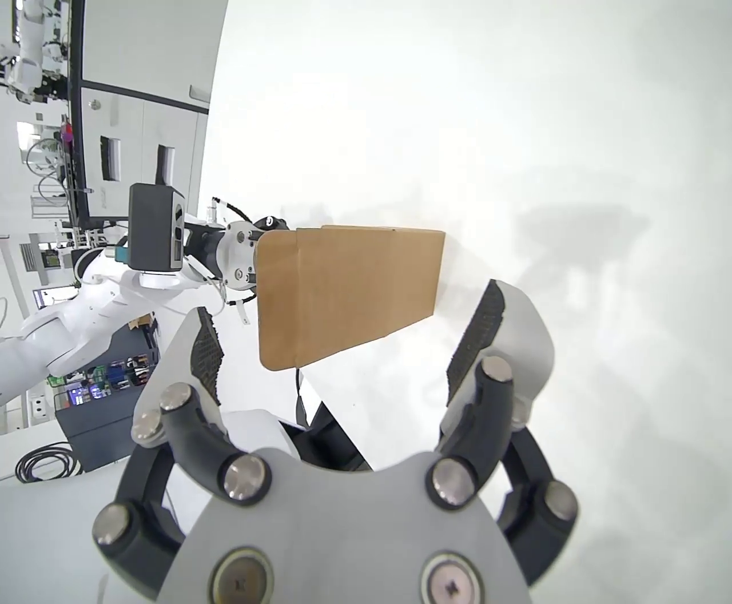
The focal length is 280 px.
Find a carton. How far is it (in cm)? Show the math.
Pixel: (349, 291)
Endpoints: (348, 226), (355, 346)
Size in the image = √((355 - 348)² + (346 - 226)²) = 120 px
Actual size ≈ 8.1 cm
Depth = focal length · actual size / size in the image = 280 · 8.1 / 120 = 18.9 cm
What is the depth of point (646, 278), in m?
0.155
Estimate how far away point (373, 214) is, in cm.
30.5
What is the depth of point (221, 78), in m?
0.494
